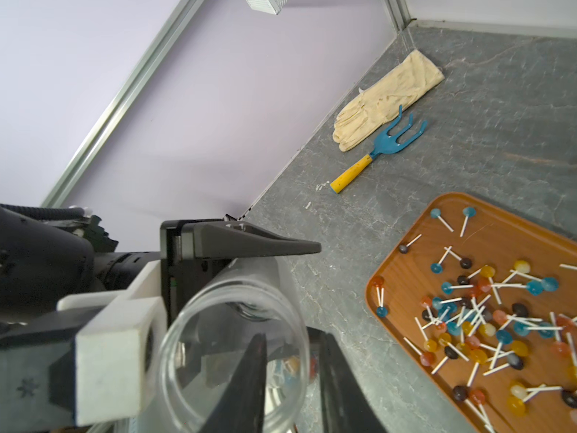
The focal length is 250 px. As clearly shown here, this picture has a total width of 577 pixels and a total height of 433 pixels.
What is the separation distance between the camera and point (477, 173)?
0.382 metres

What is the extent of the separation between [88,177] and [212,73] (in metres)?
0.370

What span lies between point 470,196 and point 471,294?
0.133m

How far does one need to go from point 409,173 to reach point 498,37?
0.952 feet

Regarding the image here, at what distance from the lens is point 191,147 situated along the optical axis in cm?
62.6

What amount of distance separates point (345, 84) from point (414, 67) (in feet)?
0.631

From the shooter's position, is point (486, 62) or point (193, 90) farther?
point (193, 90)

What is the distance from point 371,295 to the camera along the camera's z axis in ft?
1.336

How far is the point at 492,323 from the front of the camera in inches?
11.85

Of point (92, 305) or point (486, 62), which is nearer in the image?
point (92, 305)

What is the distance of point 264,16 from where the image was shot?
538 millimetres

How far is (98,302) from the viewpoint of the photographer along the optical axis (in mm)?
105

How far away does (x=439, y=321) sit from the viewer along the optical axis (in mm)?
331

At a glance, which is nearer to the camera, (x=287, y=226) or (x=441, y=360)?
(x=441, y=360)

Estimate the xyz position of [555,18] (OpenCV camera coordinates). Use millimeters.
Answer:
(435, -301, 388)

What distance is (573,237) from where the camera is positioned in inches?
11.39

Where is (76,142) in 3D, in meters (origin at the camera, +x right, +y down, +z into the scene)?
(-0.464, -0.151, 0.540)
